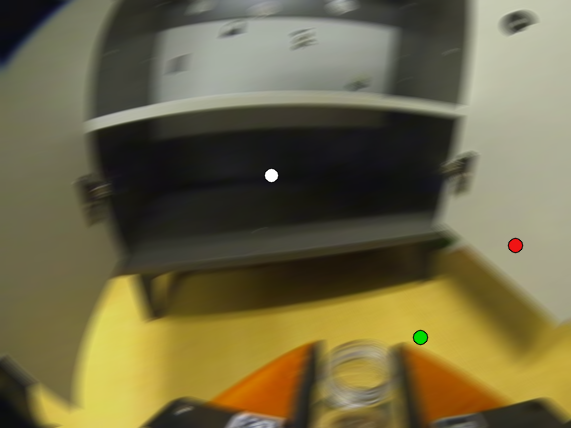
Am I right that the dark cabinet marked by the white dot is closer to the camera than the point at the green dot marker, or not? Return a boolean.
False

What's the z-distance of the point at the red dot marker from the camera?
20.1cm

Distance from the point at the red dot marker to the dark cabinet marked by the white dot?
44.1cm

